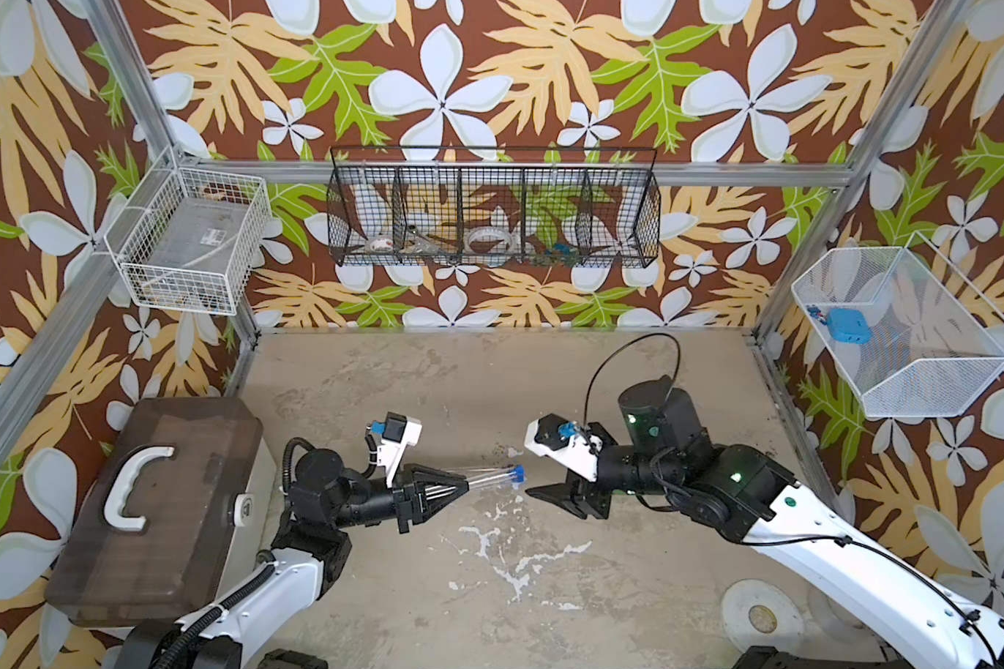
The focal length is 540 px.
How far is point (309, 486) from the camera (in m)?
0.624
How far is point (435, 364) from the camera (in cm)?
117.0
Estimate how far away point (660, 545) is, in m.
0.922
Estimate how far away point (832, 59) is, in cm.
82.2
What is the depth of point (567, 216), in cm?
100.4
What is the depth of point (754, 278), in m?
1.161
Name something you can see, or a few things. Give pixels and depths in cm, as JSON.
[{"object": "white wire basket", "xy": [189, 240], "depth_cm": 87.2}, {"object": "black wire basket", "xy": [398, 207], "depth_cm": 98.8}, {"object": "white mesh basket", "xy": [915, 338], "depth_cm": 82.3}, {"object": "brown plastic case", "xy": [151, 522], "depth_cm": 72.2}, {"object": "white tape roll", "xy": [753, 613], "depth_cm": 83.8}, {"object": "blue object in basket", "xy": [846, 325], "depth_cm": 87.1}]
